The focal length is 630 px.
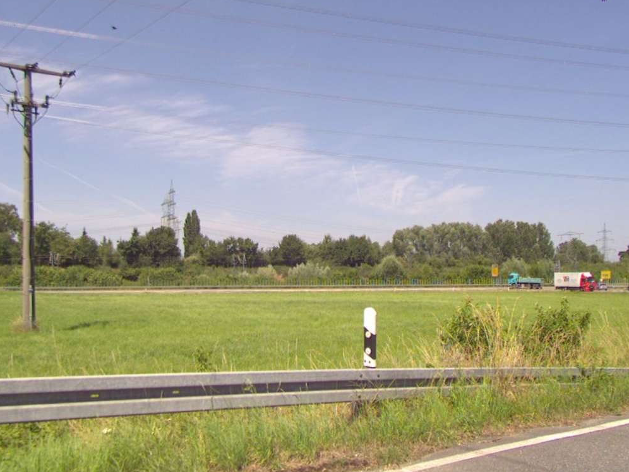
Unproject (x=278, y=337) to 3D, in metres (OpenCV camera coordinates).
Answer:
(-1.65, 4.38, 27.93)

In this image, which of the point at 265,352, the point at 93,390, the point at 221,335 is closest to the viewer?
the point at 93,390

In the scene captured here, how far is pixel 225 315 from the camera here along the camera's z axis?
4375 cm

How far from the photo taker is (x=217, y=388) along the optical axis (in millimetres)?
16529

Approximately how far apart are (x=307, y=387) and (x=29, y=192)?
22.7 m

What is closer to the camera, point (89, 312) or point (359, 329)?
point (359, 329)

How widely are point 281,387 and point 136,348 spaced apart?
8.87 m

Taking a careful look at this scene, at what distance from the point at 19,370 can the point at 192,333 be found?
1345 centimetres

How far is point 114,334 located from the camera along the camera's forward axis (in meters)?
30.1

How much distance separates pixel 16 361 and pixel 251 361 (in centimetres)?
757

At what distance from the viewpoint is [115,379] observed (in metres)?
16.7

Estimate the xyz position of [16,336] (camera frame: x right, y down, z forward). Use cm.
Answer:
(-1466, 474, 2966)

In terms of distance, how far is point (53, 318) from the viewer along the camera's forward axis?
41457 millimetres

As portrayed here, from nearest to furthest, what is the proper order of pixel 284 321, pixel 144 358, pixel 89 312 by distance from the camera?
pixel 144 358
pixel 284 321
pixel 89 312

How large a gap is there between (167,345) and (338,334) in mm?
8247

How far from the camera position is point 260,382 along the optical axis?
57.0 ft

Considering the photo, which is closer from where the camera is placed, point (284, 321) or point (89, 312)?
point (284, 321)

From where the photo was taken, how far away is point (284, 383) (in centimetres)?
1662

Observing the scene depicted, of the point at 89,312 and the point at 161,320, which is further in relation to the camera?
the point at 89,312

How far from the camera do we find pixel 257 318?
39546mm

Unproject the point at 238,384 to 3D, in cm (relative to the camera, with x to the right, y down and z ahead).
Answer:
(-215, 399, 1723)

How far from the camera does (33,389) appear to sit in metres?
15.6

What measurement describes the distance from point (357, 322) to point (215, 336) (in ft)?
40.7
